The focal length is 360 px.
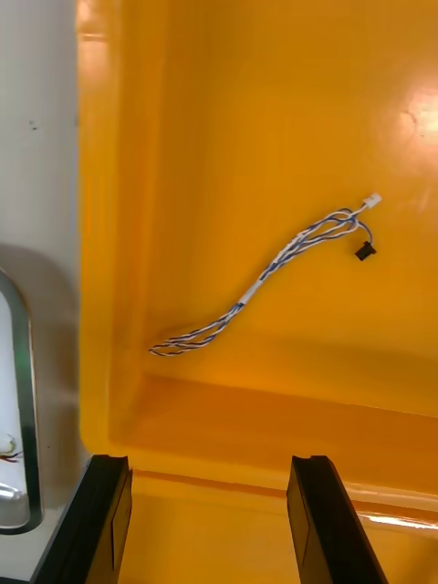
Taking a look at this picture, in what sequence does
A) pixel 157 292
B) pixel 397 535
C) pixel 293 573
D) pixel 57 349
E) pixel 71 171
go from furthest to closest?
pixel 293 573
pixel 397 535
pixel 57 349
pixel 157 292
pixel 71 171

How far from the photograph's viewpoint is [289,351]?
25.0 cm

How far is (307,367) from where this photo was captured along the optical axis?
25.4 cm

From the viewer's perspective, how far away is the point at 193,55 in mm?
183

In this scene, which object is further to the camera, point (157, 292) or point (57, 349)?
point (57, 349)

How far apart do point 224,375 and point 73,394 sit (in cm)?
11.9

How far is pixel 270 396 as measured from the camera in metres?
0.263

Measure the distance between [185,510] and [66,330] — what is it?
0.201 meters

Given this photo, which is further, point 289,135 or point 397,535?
point 397,535

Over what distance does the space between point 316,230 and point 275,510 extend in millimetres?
173

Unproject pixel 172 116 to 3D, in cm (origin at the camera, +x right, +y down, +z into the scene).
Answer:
(-2.1, -9.5, 19.5)

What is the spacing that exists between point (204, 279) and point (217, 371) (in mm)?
72

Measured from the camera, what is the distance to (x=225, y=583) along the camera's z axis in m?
0.365

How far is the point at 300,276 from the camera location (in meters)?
0.227

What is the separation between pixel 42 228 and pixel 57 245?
0.014 meters

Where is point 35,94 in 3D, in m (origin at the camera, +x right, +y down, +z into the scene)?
(-0.096, -0.108, 0.194)

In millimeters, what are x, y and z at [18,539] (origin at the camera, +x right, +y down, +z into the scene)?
(-195, 251, 360)

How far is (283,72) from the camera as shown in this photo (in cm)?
18.3

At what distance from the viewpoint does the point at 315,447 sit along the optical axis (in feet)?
0.746

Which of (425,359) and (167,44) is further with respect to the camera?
(425,359)

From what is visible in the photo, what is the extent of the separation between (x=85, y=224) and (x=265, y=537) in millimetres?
331

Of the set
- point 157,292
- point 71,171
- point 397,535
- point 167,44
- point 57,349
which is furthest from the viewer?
point 397,535

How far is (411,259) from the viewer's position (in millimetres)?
219
